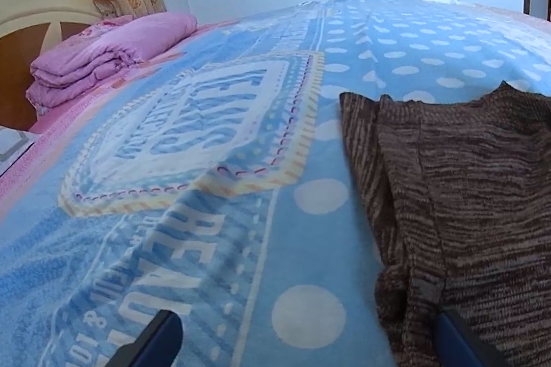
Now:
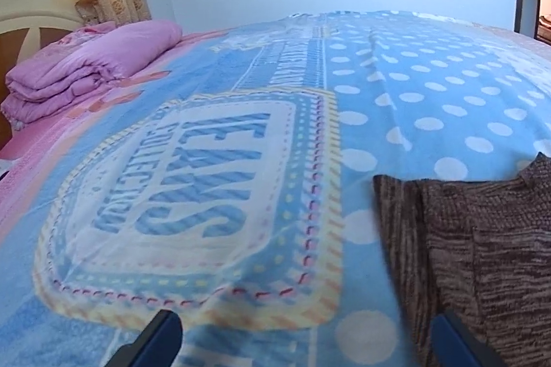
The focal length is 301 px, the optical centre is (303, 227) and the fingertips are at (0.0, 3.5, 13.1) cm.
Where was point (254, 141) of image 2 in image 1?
[252, 87]
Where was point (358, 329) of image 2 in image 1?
[314, 191]
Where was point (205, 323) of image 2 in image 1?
[193, 188]
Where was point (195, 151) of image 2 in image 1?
[202, 99]
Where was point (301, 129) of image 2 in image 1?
[290, 77]
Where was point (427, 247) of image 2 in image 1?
[377, 133]
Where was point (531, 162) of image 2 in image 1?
[495, 90]
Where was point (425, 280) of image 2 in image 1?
[374, 155]
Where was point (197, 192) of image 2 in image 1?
[202, 124]
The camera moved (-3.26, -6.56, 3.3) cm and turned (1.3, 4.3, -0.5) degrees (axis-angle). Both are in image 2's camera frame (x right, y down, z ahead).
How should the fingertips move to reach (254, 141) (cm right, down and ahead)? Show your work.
Same point in image 1: (252, 87)
Lens distortion: too large to triangulate
Estimated depth ≈ 26.2 cm
Right of the camera ≈ -4.4 cm
Down from the camera ≈ -7.8 cm
Offset = (right, down, depth) - fingertips = (-4.4, -7.8, 26.2) - (0.0, 3.5, 13.1) = (-4.4, -11.3, 13.1) cm
Between the fingers? no
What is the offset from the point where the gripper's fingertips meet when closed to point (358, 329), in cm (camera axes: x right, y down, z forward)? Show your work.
Same point in image 1: (314, 191)
Lens distortion: small
With the camera's turn undone = (314, 191) rotated by (-1.3, -4.3, 0.5) degrees = (292, 198)
Disparity in y = 198 - 329 = -131 px
Pixels from centre = 198 - 227 = -29 px
Depth = (focal length * move down - pixels from centre * move ahead) / disparity = (301 * (-6.56) - (-29) * 3.3) / (-131) = (-1974.56 - (-95.7)) / (-131) = -1878.86 / (-131) = 14.3 cm
Right of the camera ≈ 2.7 cm
Down from the camera ≈ 5.1 cm
Offset = (right, down, depth) - fingertips = (2.7, 5.1, 14.3) - (0.0, 3.5, 13.1) = (2.7, 1.6, 1.2) cm
Between the fingers? no
